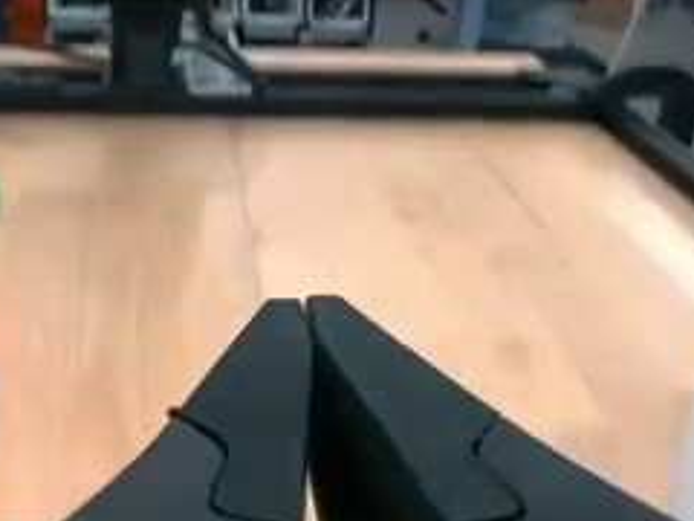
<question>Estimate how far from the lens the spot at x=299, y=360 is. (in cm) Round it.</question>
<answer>Roughly 9 cm</answer>
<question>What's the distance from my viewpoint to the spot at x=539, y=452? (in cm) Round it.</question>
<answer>Roughly 7 cm</answer>
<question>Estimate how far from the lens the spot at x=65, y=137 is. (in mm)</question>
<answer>Roughly 616 mm</answer>
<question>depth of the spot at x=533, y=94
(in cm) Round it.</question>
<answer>Roughly 75 cm</answer>
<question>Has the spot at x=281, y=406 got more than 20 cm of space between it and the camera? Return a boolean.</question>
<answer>False</answer>
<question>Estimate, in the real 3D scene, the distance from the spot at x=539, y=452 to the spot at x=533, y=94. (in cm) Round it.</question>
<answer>Roughly 71 cm</answer>
